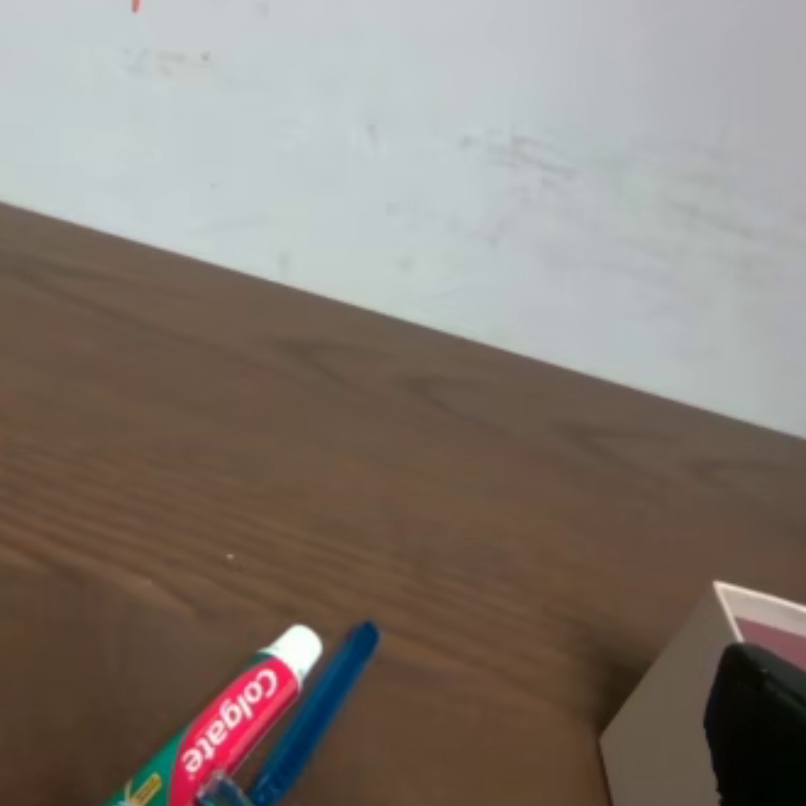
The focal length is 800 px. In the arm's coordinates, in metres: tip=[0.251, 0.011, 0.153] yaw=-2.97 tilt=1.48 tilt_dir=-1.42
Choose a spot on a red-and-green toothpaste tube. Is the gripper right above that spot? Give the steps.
Red-and-green toothpaste tube: pixel (218, 751)
Going straight down, the gripper lands: below the image
Error right in the image: about 0.012 m
Error up in the image: about 0.096 m
Image right, in the arm's axes = (cos(yaw), sin(yaw)) = (cos(-2.97), sin(-2.97)) = (-0.985, -0.171)
Image up, in the arm's axes = (-sin(yaw), cos(yaw)) = (0.171, -0.985)
Move = error right * image right + error up * image up = 0.012 * (-0.985, -0.171) + 0.096 * (0.171, -0.985) = (0.005, -0.097) m
Target = tip + move = (0.251, 0.011) + (0.005, -0.097) = (0.256, -0.086) m
Length of the move = sqrt(0.005^2 + (-0.097)^2) = 0.097 m
Lined up (within 0.02 m)? 0.097 >= 0.02, so no
